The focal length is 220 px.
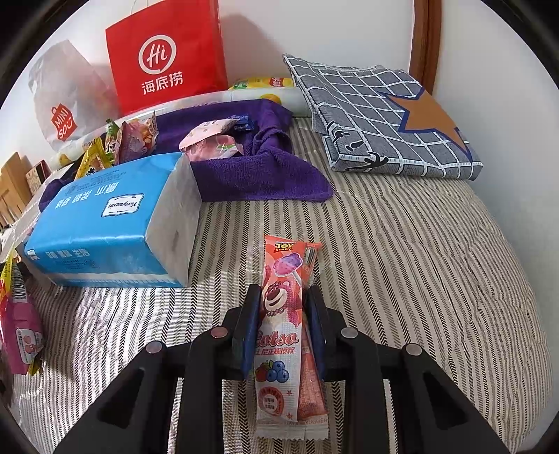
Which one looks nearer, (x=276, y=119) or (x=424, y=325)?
(x=424, y=325)

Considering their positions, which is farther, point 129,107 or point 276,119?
point 129,107

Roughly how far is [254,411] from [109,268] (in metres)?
0.114

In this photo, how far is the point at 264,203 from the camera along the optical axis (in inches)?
7.03

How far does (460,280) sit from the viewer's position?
128mm

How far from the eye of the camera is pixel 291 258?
0.119 m

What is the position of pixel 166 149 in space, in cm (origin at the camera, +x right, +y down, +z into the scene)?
(-16.1, -12.1, 24.6)

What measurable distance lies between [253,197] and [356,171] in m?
0.106

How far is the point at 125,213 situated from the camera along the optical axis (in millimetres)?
89

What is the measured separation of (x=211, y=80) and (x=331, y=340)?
417 mm

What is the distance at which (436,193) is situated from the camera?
0.199 m

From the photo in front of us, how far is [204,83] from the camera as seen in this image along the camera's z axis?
0.966 feet

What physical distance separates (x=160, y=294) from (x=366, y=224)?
0.162 m

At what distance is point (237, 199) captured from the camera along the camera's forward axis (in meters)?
0.179

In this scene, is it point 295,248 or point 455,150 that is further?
point 455,150

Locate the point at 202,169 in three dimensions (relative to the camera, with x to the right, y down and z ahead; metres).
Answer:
(-0.064, -0.053, 0.155)

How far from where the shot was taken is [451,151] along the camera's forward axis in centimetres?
21.4

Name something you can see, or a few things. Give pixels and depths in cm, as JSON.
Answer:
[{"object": "pink Lotso packet", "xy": [280, 335], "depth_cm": 8.9}]
